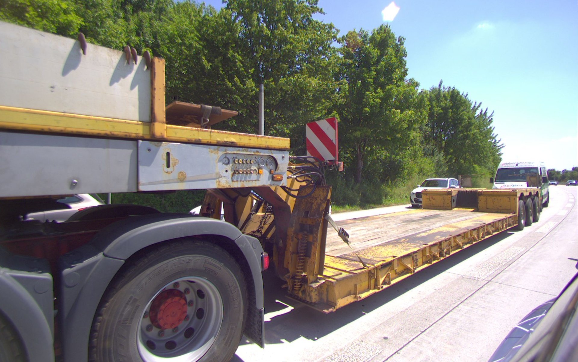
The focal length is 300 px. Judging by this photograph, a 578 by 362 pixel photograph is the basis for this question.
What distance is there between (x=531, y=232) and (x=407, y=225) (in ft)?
16.0

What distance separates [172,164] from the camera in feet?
7.00

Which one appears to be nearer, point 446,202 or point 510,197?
point 510,197

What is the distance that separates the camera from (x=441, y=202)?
10088 millimetres

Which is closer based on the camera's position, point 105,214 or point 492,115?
point 105,214

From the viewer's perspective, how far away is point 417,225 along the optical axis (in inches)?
238

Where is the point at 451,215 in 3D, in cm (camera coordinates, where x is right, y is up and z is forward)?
(430, -95, 775)

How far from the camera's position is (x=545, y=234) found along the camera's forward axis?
7875 mm

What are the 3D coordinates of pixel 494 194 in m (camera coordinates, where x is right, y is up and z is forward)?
(6.29, -0.49, 8.97)

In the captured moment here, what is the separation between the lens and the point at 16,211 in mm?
1850

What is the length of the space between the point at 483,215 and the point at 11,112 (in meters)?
8.84

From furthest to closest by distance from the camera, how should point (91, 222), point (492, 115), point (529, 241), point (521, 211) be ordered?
point (492, 115) > point (521, 211) > point (529, 241) > point (91, 222)

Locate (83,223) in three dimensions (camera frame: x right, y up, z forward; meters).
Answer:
(-2.01, -0.44, 2.98)

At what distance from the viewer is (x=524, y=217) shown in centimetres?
906

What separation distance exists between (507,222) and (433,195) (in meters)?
2.77

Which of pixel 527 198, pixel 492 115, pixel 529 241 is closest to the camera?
pixel 529 241

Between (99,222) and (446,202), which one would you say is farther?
(446,202)

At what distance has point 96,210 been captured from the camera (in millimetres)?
3233

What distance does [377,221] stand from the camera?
6.76 m

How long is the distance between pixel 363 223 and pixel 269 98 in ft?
14.5

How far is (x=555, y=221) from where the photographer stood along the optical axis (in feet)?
34.0

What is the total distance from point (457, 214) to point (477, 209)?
76.1 inches

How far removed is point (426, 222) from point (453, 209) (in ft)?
12.3
